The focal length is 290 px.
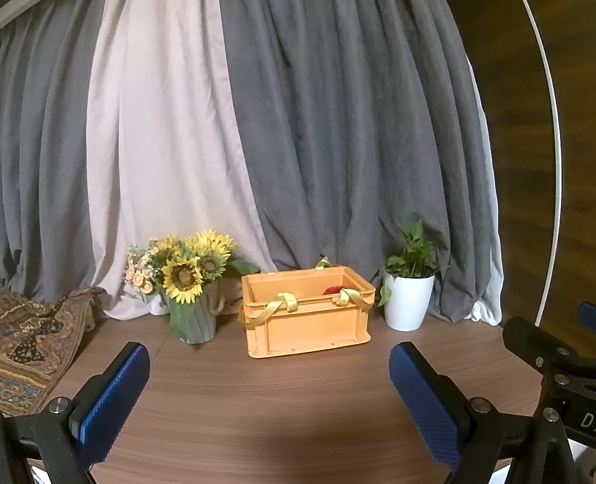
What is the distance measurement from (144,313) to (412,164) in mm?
880

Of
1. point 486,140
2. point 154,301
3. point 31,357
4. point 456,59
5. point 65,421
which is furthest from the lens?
point 154,301

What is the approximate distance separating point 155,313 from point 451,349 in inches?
32.57

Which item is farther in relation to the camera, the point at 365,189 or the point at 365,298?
the point at 365,189

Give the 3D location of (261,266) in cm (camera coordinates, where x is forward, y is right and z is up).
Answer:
(80.0, -10.0, -6.7)

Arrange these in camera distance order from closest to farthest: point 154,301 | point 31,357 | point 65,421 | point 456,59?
1. point 65,421
2. point 31,357
3. point 456,59
4. point 154,301

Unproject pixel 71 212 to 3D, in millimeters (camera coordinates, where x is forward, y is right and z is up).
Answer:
(673, -669, 101)

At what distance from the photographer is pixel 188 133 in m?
0.676

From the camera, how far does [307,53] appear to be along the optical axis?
63.3 cm

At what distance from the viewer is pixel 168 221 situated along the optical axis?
702 mm

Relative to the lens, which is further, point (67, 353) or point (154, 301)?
point (154, 301)

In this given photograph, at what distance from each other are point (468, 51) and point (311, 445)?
1.061 metres

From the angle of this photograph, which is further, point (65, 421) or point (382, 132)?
point (382, 132)

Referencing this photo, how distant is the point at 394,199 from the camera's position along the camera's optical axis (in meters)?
0.772

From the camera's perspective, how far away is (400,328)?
0.698m

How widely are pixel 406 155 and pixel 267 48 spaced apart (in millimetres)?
446

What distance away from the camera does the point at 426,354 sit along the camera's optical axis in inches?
23.12

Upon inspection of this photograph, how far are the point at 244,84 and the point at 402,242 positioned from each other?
616 mm

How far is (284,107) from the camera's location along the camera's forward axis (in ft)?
2.165

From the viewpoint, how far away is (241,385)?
0.510 m

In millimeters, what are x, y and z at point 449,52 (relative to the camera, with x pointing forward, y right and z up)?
(577, 414, 507)

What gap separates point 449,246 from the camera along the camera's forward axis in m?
0.732

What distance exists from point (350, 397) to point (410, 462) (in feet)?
0.592
